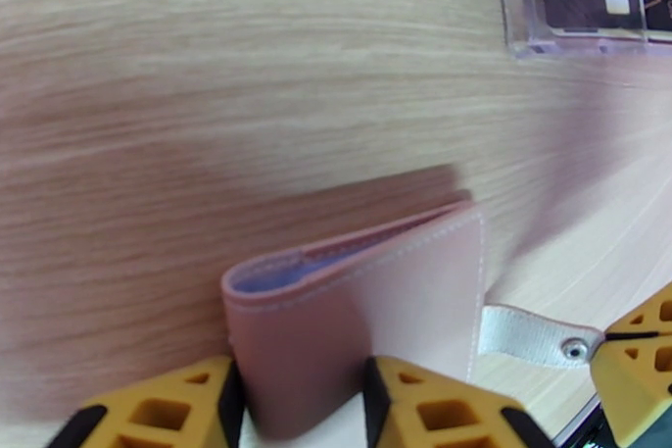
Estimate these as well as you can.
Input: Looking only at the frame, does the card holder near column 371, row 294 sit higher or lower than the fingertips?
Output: In the frame, the card holder near column 371, row 294 appears higher than the fingertips.
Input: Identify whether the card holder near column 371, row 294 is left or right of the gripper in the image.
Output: The answer is right.
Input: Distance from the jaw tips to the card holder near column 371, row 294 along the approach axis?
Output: That'd be 6 mm.
